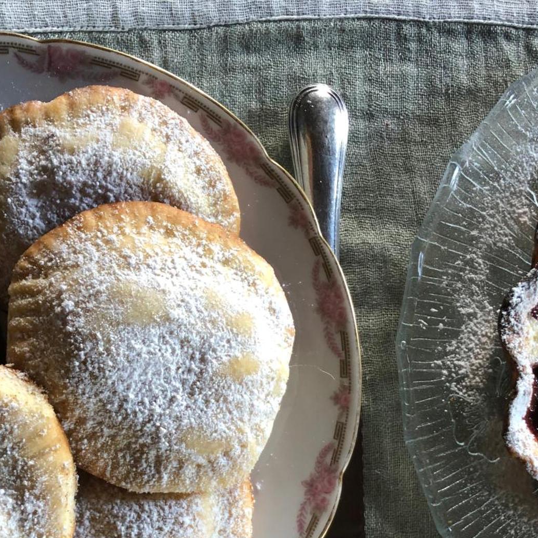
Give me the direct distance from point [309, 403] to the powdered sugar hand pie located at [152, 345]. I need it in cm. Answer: 8.2 cm.
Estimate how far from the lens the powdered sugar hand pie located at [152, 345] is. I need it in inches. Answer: 16.1 in.
